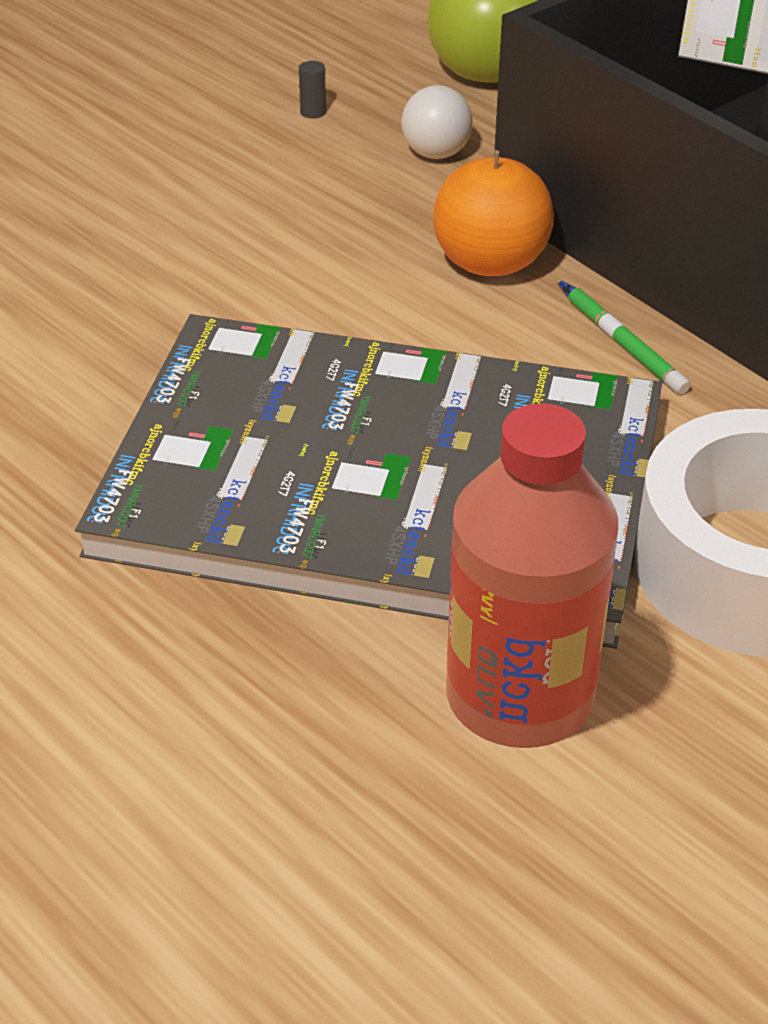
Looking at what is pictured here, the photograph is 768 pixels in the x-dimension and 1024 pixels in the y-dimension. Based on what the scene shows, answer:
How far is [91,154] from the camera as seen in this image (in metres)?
1.002

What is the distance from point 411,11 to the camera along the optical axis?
1.140 metres

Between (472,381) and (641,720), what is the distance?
21.2 centimetres

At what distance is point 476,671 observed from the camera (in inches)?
25.51

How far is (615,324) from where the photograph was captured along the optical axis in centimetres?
86.3

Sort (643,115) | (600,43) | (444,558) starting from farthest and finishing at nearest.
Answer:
(600,43)
(643,115)
(444,558)

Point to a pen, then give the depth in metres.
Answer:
(626, 338), 0.855 metres

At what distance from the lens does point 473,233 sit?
0.871 meters

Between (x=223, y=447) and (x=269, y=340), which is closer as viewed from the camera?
(x=223, y=447)

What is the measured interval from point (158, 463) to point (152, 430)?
2.4 centimetres

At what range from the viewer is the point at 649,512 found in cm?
70.8

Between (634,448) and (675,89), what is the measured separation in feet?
1.059

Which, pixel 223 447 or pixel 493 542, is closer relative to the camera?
pixel 493 542

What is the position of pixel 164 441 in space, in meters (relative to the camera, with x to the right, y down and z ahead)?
(-0.104, -0.034, 0.780)

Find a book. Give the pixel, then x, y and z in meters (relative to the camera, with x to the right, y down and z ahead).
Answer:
[341, 462], at (-0.020, -0.023, 0.770)

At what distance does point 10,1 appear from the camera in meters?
1.150

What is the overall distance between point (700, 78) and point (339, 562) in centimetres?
46.1

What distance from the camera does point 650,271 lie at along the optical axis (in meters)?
0.876

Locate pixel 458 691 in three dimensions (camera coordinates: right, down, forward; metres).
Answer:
(0.030, 0.073, 0.668)
